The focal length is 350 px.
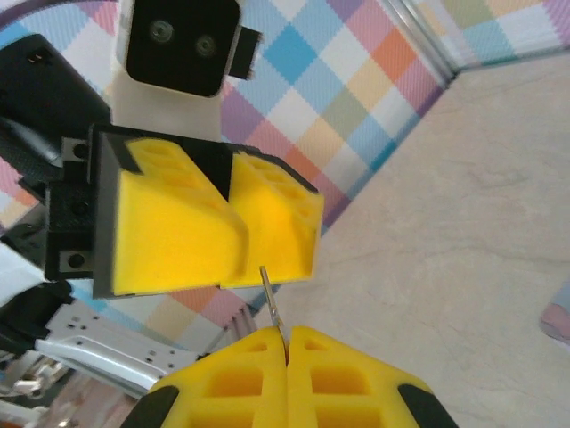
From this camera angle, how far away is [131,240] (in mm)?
91

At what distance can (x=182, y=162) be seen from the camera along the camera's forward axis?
11.6cm

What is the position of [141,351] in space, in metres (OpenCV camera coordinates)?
(-0.182, 0.178, 0.453)

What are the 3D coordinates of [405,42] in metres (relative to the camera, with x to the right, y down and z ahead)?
(0.282, -0.391, 0.785)

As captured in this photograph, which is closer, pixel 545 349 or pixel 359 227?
pixel 545 349

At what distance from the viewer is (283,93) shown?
2.420 feet

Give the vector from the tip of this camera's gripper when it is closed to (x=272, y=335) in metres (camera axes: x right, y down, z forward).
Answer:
(-0.004, -0.006, -0.008)

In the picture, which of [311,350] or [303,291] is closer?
[311,350]

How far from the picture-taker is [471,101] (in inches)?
26.06

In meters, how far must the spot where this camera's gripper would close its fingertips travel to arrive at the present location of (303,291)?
0.605

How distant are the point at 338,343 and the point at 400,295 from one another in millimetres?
450

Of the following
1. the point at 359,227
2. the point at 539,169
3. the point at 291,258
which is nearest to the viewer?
the point at 291,258

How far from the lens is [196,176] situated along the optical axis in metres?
0.109

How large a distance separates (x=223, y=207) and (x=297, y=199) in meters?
0.036

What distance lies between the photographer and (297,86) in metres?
0.742

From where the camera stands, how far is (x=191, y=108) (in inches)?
6.08

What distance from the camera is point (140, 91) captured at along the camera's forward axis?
144 mm

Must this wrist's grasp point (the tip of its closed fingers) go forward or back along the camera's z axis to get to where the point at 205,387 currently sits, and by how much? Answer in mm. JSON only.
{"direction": "back", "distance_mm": 28}

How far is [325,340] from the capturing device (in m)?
0.082

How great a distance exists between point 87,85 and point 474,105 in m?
0.659

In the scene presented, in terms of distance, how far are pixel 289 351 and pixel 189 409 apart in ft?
0.084

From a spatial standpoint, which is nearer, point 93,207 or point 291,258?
point 291,258

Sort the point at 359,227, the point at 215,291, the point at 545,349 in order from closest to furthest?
the point at 545,349
the point at 359,227
the point at 215,291

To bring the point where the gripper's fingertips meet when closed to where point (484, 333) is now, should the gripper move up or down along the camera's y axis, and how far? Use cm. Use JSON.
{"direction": "down", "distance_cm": 9.3}

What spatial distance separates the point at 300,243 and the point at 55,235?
99mm

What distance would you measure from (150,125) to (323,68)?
676mm

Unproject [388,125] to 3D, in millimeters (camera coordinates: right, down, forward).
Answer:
(254, -212, 823)
